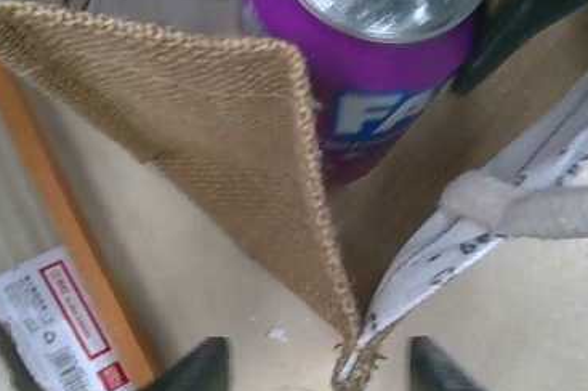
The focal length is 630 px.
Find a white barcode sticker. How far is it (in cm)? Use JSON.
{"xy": [40, 300], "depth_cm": 24.9}
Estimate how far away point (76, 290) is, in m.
0.254
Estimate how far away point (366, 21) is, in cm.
14.1
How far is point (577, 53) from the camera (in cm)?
28.4
